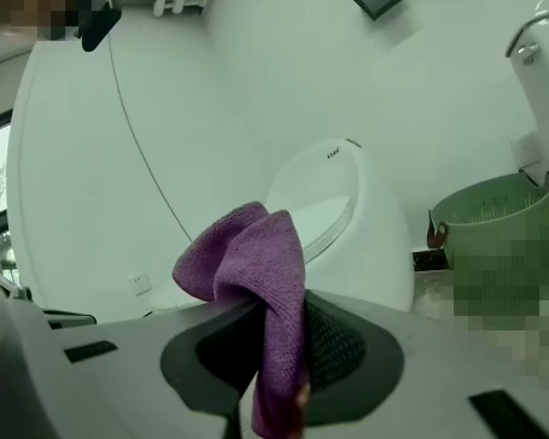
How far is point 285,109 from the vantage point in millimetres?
923

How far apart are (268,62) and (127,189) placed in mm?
1091

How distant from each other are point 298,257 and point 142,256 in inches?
39.05

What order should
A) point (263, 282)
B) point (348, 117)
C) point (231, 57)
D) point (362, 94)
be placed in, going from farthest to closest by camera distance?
point (231, 57) > point (348, 117) > point (362, 94) > point (263, 282)

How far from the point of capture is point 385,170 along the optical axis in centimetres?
65.8

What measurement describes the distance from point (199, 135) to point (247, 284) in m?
1.232

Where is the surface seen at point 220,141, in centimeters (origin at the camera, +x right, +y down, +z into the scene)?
(-37.6, -52.5, 114.6)

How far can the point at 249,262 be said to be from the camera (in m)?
0.104

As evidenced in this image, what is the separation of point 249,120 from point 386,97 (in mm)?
945

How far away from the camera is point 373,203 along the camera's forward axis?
12.86 inches

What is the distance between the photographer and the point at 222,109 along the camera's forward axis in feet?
3.929

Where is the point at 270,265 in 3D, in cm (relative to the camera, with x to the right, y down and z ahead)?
(-0.2, 2.6, 10.2)

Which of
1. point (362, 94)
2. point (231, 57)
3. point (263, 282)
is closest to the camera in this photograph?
point (263, 282)

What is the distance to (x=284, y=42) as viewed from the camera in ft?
2.405

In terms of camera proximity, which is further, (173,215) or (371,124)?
(173,215)

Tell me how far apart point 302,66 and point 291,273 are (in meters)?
1.026

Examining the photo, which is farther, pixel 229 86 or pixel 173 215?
pixel 229 86

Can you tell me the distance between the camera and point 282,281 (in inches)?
3.83

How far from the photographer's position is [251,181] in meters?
1.229

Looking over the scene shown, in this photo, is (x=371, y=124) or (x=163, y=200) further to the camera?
(x=163, y=200)

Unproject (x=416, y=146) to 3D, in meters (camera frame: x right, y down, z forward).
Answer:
(0.525, -0.259, 0.527)

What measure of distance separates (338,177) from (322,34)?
0.750 metres

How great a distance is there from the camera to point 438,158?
48.3 cm
